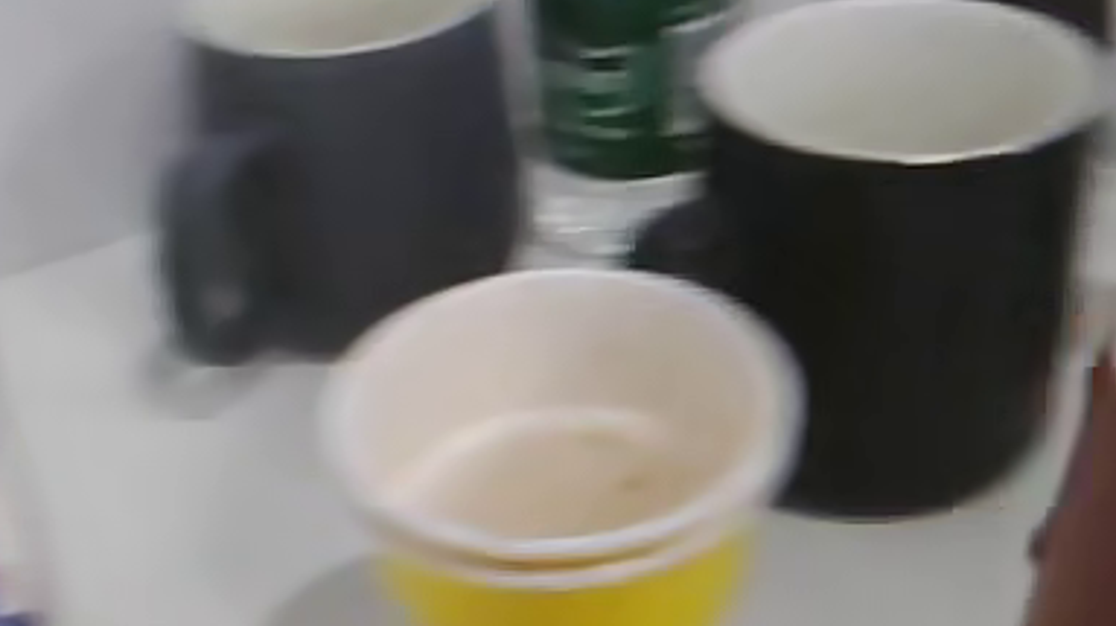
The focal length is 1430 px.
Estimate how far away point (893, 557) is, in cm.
30.8
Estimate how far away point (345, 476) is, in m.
0.220
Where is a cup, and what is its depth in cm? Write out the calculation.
Pixel: (342, 187)
Edge pixels: (176, 160), (510, 134)
Size in pixels = √((510 − 176)² + (160 − 134)²) = 335 px
True size ≈ 8.3 cm
Depth = focal length × true size / size in pixels = 1430 × 8.3 / 335 = 35.4 cm
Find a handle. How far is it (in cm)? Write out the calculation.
Pixel: (214, 260)
Edge pixels: (217, 135), (217, 362)
Size in pixels = 362 − 135 = 227 px
True size ≈ 5.7 cm
Depth = focal length × true size / size in pixels = 1430 × 5.7 / 227 = 35.9 cm
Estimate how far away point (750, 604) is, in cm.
30.2
